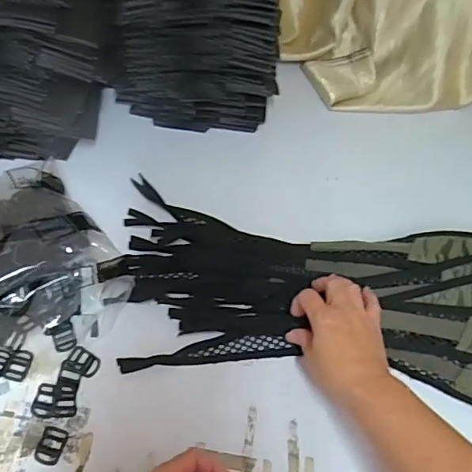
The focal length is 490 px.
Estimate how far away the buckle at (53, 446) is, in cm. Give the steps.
Endpoints: (59, 428), (42, 464)
Real size ≈ 4.1 cm
Size in pixels = √((59 - 42)² + (464 - 428)²) = 40 px
Depth = focal length × real size / size in pixels = 490 × 4.1 / 40 = 50.2 cm
